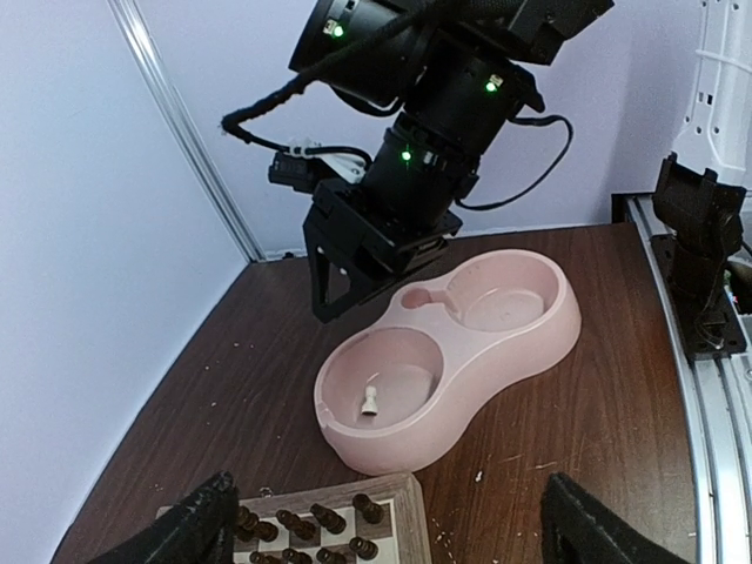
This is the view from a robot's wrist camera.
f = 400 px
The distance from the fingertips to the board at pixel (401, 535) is 0.21 metres.
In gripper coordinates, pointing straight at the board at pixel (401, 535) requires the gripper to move down.
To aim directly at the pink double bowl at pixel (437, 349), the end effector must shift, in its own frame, down.
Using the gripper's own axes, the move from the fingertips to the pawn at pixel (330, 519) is 0.05 metres to the left, 0.18 metres down and 0.11 metres forward.
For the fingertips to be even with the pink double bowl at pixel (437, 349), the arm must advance 0.26 metres.
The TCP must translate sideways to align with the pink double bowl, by 0.04 metres to the right.
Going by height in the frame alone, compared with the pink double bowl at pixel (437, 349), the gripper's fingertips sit lower.
